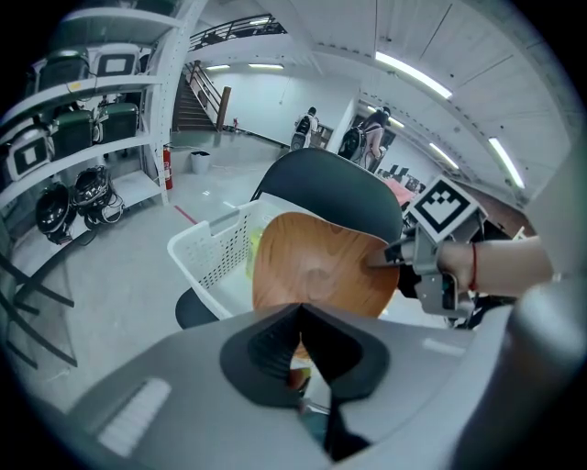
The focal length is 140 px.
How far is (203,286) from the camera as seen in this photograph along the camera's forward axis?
0.935 feet

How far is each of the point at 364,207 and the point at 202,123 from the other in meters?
4.503

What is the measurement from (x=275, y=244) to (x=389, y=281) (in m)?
0.211

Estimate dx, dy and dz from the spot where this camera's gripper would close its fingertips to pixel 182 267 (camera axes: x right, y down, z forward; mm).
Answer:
(-162, -10, 41)

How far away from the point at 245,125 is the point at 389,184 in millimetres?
4661

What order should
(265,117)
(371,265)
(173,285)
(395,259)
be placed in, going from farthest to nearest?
(265,117)
(173,285)
(371,265)
(395,259)

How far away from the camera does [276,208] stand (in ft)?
1.137

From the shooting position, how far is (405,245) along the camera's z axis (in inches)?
6.27

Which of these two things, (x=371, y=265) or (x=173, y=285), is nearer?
(x=371, y=265)

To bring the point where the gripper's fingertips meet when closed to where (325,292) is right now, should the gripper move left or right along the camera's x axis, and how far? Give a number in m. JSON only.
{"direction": "right", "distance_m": 0.044}

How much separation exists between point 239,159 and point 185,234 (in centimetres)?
265.4

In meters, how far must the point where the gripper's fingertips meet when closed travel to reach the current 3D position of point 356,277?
0.168

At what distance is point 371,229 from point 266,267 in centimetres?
29.1

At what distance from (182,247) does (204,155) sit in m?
1.922

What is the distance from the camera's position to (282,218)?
0.264 meters

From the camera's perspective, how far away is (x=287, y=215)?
266mm

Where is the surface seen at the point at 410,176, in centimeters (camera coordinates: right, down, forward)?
(245.3, -127.3, 239.6)

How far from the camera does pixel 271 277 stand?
24.2 cm

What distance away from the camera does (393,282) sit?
0.629 feet

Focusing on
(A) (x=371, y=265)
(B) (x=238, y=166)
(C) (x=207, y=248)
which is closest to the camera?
(A) (x=371, y=265)

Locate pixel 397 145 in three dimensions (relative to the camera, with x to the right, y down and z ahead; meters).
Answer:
(3.876, -3.491, 4.134)

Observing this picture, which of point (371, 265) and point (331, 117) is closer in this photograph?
point (371, 265)

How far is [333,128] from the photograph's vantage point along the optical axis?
312.6cm

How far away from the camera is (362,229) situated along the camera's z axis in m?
0.361

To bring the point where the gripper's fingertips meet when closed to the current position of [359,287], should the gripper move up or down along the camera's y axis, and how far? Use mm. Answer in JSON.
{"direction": "down", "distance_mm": 43}

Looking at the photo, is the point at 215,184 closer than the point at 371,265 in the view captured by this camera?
No

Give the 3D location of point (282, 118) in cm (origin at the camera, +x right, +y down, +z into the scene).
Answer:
(-47.6, -345.5, 338.8)
